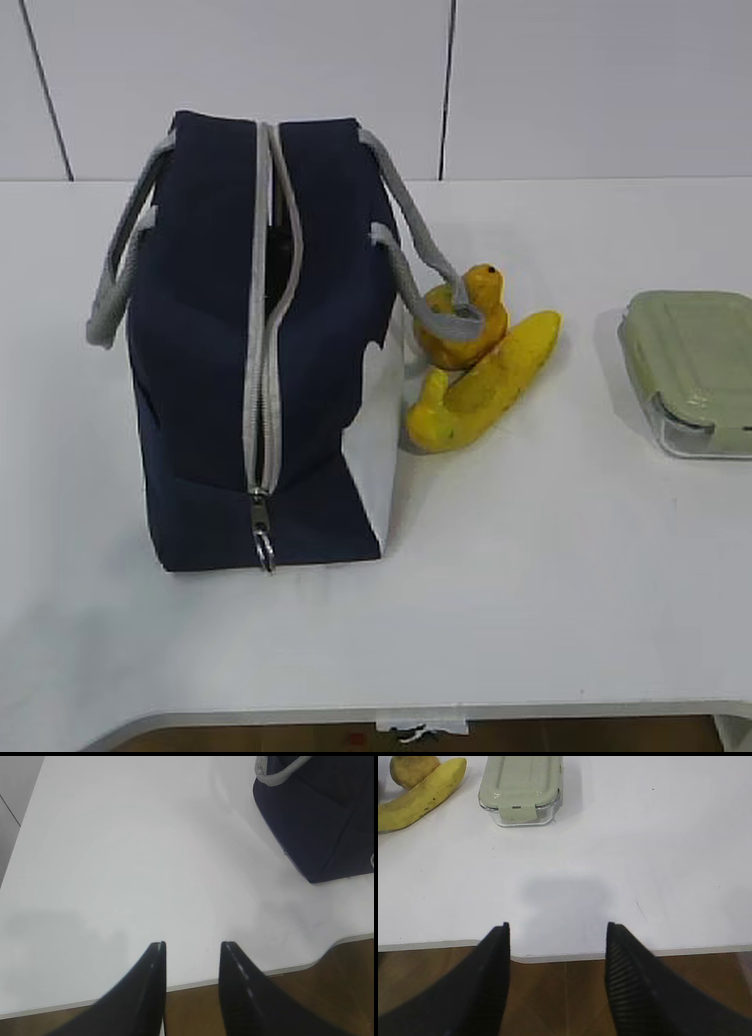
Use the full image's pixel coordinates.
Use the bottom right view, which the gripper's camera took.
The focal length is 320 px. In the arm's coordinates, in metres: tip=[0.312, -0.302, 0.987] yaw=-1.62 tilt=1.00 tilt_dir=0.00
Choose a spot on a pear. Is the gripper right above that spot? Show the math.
Pear: at (411, 763)
Where the gripper would land: (569, 1025)
Gap right in the picture: about -0.214 m
Gap up in the picture: about 0.350 m
Picture right, in the arm's axes = (cos(yaw), sin(yaw)) = (cos(-1.62), sin(-1.62)) = (-0.049, -0.999)
Picture up, in the arm's axes = (-sin(yaw), cos(yaw)) = (0.999, -0.049)
Move = gap right * picture right + gap up * picture up = -0.214 * (-0.049, -0.999) + 0.350 * (0.999, -0.049) = (0.360, 0.197) m
Goal = tip + move = (0.312, -0.302) + (0.360, 0.197) = (0.672, -0.105) m
Distance to move = sqrt(0.360^2 + 0.197^2) = 0.410 m
Lined up (within 0.02 m)? 0.410 >= 0.02, so no
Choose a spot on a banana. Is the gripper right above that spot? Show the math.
Banana: at (409, 801)
Where the gripper would land: (569, 1025)
Gap right in the picture: about -0.208 m
Gap up in the picture: about 0.287 m
Picture right, in the arm's axes = (cos(yaw), sin(yaw)) = (cos(-1.62), sin(-1.62)) = (-0.049, -0.999)
Picture up, in the arm's axes = (-sin(yaw), cos(yaw)) = (0.999, -0.049)
Move = gap right * picture right + gap up * picture up = -0.208 * (-0.049, -0.999) + 0.287 * (0.999, -0.049) = (0.297, 0.194) m
Goal = tip + move = (0.312, -0.302) + (0.297, 0.194) = (0.609, -0.108) m
Distance to move = sqrt(0.297^2 + 0.194^2) = 0.355 m
Lined up (within 0.02 m)? 0.355 >= 0.02, so no
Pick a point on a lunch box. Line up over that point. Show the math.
Lunch box: at (523, 780)
Where the gripper would land: (569, 1025)
Gap right in the picture: about -0.046 m
Gap up in the picture: about 0.275 m
Picture right, in the arm's axes = (cos(yaw), sin(yaw)) = (cos(-1.62), sin(-1.62)) = (-0.049, -0.999)
Picture up, in the arm's axes = (-sin(yaw), cos(yaw)) = (0.999, -0.049)
Move = gap right * picture right + gap up * picture up = -0.046 * (-0.049, -0.999) + 0.275 * (0.999, -0.049) = (0.277, 0.032) m
Goal = tip + move = (0.312, -0.302) + (0.277, 0.032) = (0.589, -0.270) m
Distance to move = sqrt(0.277^2 + 0.032^2) = 0.279 m
Lined up to begin with (within 0.02 m)? 0.279 >= 0.02, so no
